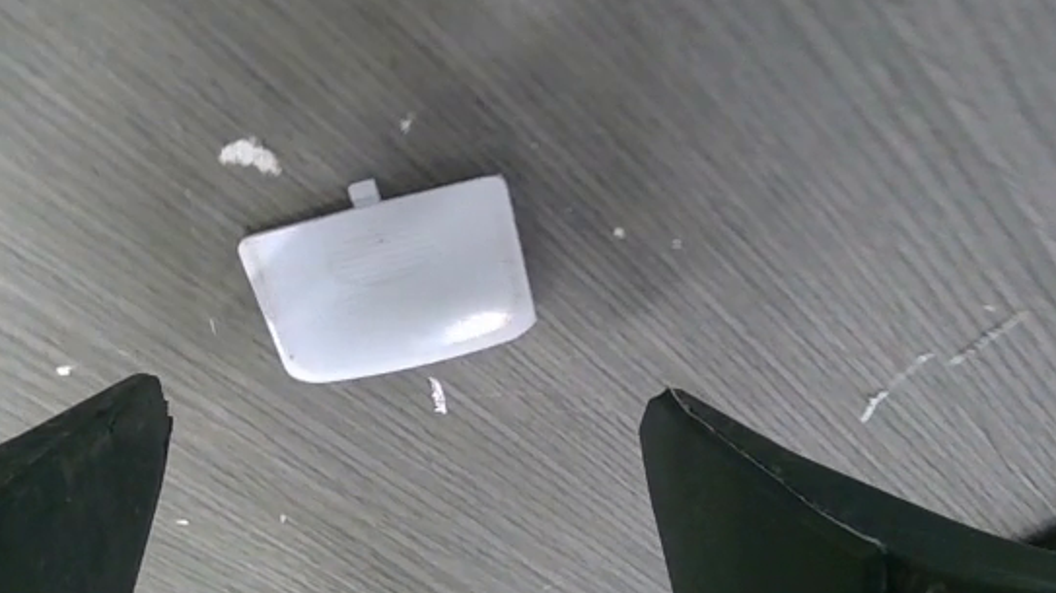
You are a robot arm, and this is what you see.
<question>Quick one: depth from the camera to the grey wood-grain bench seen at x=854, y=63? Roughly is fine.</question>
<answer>Roughly 14 cm.</answer>
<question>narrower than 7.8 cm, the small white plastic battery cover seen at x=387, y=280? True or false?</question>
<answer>True.</answer>
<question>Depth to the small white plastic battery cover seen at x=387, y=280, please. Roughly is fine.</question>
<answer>Roughly 15 cm.</answer>
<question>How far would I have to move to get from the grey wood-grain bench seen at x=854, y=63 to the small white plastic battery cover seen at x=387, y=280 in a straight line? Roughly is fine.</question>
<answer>Roughly 9 cm.</answer>
